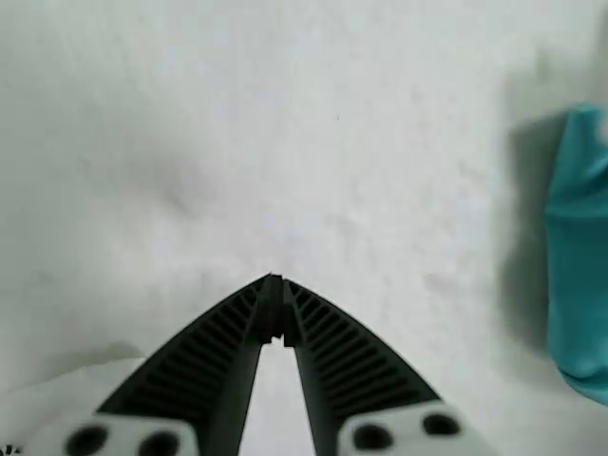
1. The spot at pixel 218,177 and the spot at pixel 327,104: distance? [cm] No need to be exact. Don't use digits.
five centimetres
2. For the spot at pixel 471,239 and the spot at pixel 331,338, whose distance to the camera is larger?
the spot at pixel 471,239
3. Work out how far the spot at pixel 128,28 is from the spot at pixel 584,425. [cm] No need to be exact. Don't use digits.
twenty-six centimetres
4. Which is the more distant of the spot at pixel 218,177 and the spot at pixel 584,425?
the spot at pixel 584,425
5. What's the z-distance of the spot at pixel 589,154 from the camera? [cm] No need to be exact. Don't use digits.
fourteen centimetres
